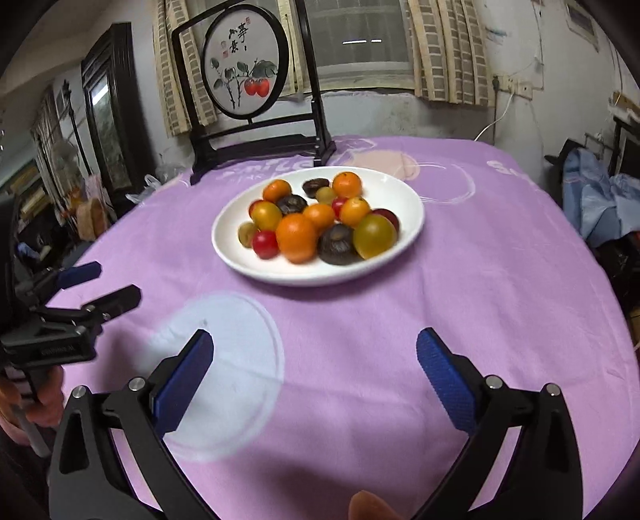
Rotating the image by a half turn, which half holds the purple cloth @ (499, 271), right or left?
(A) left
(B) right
A
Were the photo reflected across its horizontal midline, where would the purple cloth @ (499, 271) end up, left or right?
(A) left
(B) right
B
